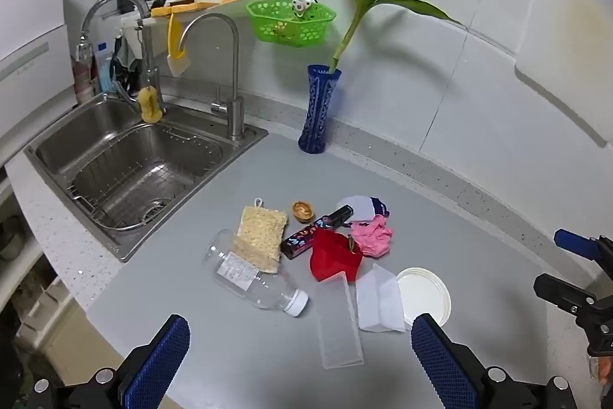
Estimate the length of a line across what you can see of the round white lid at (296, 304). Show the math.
Real size ≈ 3.2 cm
Edges: (290, 315), (304, 291)
Size in pixels = √((304 - 290)² + (315 - 291)²) = 28 px
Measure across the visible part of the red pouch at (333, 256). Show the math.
Real size ≈ 6.3 cm
Edges: (311, 253), (361, 260)
Size in pixels = √((361 - 311)² + (260 - 253)²) = 50 px
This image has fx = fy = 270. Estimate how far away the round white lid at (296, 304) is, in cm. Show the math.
Depth = focal length · real size / size in pixels = 270 · 3.2 / 28 = 30.9 cm
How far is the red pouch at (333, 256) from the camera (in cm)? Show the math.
Depth = focal length · real size / size in pixels = 270 · 6.3 / 50 = 34.0 cm
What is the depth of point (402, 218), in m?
0.442
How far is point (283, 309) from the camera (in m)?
0.312
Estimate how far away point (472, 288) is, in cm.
37.3
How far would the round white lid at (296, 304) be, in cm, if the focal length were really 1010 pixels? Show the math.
Depth = focal length · real size / size in pixels = 1010 · 3.2 / 28 = 115.4 cm
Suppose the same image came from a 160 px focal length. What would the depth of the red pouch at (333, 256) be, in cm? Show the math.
Depth = focal length · real size / size in pixels = 160 · 6.3 / 50 = 20.2 cm
